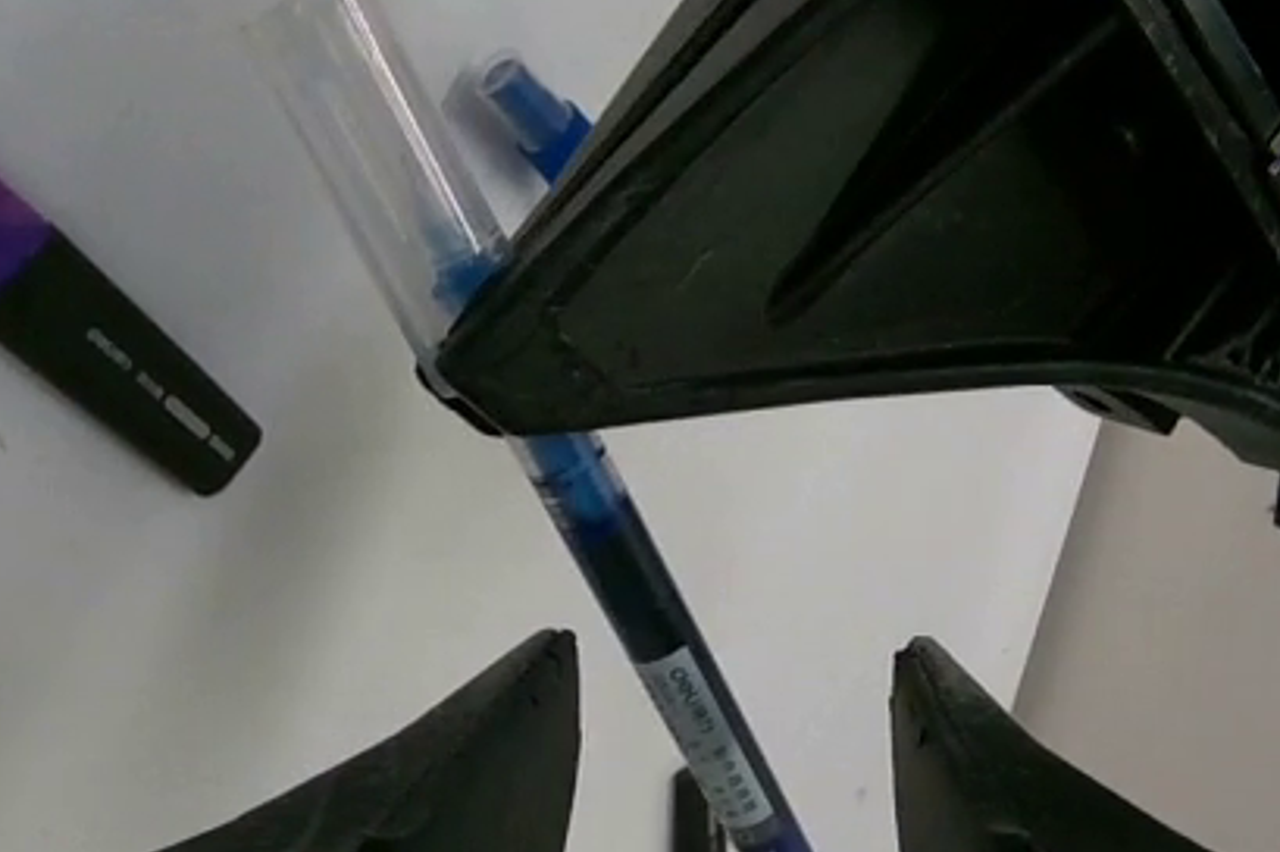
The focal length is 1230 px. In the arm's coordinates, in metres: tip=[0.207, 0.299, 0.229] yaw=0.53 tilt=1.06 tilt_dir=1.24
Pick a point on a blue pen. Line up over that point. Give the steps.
Blue pen: pixel (364, 117)
Going straight down, the gripper lands at: (673, 642)
Gap right in the image ≈ -0.029 m
Gap up in the image ≈ 0.062 m
Image right, in the arm's axes = (cos(yaw), sin(yaw)) = (cos(0.53), sin(0.53)) = (0.863, 0.506)
Image up, in the arm's axes = (-sin(yaw), cos(yaw)) = (-0.506, 0.863)
Move = gap right × image right + gap up × image up = -0.029 × (0.863, 0.506) + 0.062 × (-0.506, 0.863) = (-0.056, 0.039) m
Target = tip + move = (0.207, 0.299) + (-0.056, 0.039) = (0.151, 0.338) m
Length of the move = √((-0.056)² + 0.039²) = 0.068 m
Lined up before moving (within 0.02 m)? 0.068 ≥ 0.02, so no
